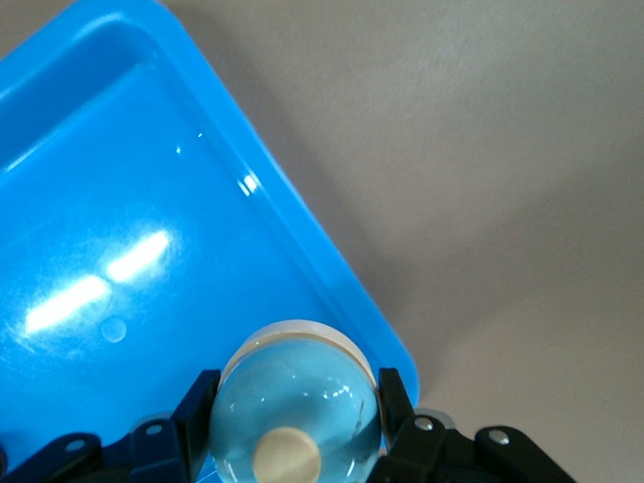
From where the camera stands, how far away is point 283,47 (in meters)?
0.21

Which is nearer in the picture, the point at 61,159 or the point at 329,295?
the point at 329,295

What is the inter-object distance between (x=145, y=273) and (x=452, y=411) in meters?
0.20

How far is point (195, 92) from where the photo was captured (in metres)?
0.18

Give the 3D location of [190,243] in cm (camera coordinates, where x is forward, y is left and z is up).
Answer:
(22.2, 7.6, 0.0)

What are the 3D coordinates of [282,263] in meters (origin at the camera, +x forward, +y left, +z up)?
(0.222, 0.024, -0.011)

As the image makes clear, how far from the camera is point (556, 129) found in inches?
8.34

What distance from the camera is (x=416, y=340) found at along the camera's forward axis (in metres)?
0.23

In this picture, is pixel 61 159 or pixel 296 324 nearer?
pixel 296 324

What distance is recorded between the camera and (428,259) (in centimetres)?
22.3

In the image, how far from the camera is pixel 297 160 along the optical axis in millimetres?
217

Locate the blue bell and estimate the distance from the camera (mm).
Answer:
[294, 413], 118 mm

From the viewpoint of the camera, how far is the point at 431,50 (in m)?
0.21

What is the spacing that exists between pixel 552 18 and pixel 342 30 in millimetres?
112

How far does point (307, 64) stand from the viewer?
211 mm

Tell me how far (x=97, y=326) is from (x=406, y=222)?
0.628ft

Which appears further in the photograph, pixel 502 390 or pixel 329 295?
pixel 502 390

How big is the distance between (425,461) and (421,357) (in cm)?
14.4
